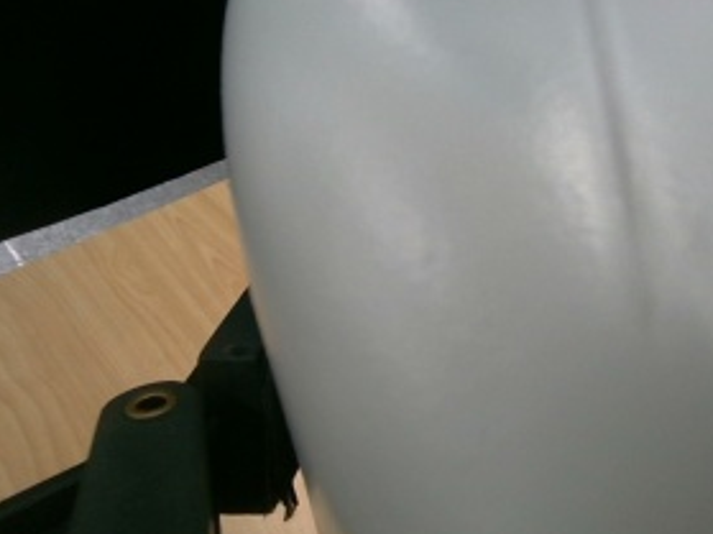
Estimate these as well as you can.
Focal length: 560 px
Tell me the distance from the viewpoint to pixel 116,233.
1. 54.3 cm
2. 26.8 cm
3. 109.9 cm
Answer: 1. 54.3 cm
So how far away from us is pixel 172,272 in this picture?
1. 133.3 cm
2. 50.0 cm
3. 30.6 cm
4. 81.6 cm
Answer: 2. 50.0 cm
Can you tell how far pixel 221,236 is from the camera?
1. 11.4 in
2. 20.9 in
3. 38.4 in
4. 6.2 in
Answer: 2. 20.9 in
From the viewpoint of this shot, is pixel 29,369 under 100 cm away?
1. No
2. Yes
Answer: 2. Yes
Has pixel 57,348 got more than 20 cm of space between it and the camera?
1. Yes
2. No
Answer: 1. Yes
